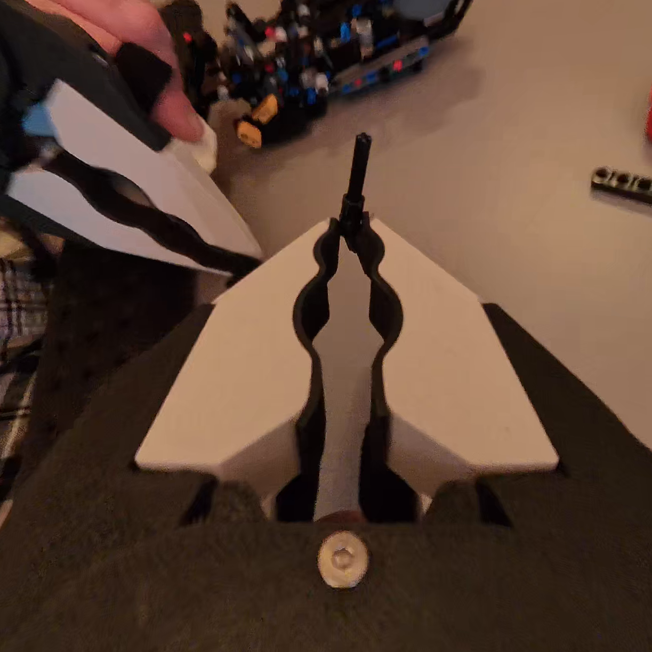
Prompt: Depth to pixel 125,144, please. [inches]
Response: 6.4 in

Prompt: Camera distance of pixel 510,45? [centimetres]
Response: 21.3 cm

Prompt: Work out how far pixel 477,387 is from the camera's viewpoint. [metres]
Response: 0.077 m

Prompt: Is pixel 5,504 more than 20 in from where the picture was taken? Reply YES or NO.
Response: NO

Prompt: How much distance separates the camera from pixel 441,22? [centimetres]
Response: 20.7 cm

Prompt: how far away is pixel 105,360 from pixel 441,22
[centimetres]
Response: 25.7 cm

